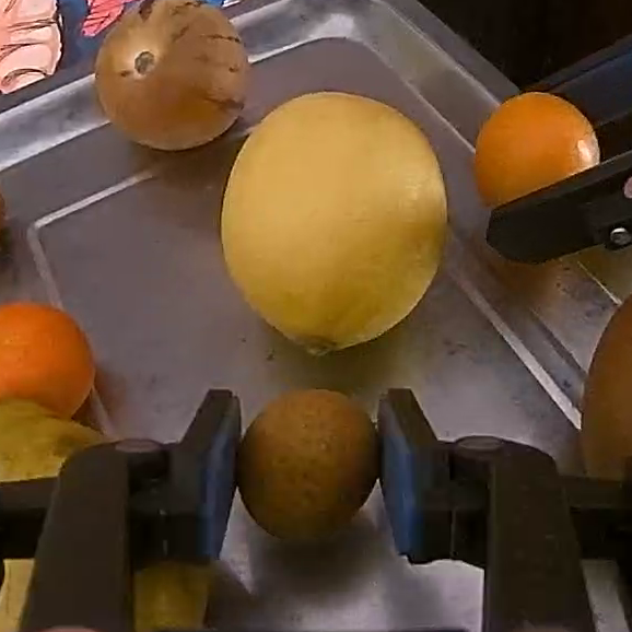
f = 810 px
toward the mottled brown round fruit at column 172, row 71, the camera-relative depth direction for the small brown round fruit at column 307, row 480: farther
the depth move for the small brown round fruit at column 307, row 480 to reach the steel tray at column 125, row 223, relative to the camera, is farther
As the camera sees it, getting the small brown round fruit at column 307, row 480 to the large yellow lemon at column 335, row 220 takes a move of 0.6 cm to the right, 4.5 cm up and 3.9 cm forward.
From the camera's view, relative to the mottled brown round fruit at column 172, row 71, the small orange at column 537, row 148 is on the right.
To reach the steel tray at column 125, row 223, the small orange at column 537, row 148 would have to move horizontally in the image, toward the left.
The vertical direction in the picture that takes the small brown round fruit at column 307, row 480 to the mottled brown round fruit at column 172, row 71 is up.
